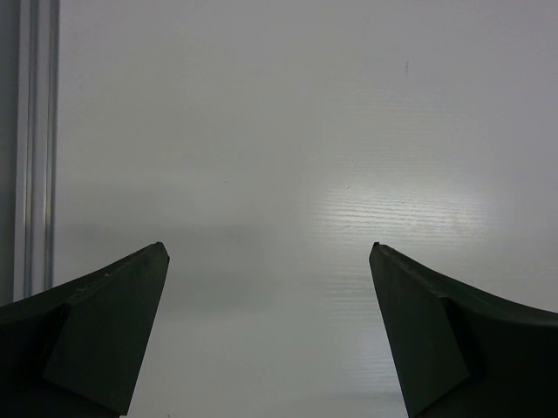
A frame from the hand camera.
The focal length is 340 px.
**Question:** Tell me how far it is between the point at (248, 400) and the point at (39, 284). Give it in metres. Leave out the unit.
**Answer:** 0.225

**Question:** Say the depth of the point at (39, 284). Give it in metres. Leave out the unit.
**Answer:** 0.317

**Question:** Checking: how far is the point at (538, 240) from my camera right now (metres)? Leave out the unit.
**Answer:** 0.342

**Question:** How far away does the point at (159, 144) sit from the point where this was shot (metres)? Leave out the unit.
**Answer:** 0.324

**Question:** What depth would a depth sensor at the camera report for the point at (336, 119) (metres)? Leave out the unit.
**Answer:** 0.334

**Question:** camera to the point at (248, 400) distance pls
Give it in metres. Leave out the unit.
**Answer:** 0.324

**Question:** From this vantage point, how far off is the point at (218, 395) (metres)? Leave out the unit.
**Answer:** 0.322

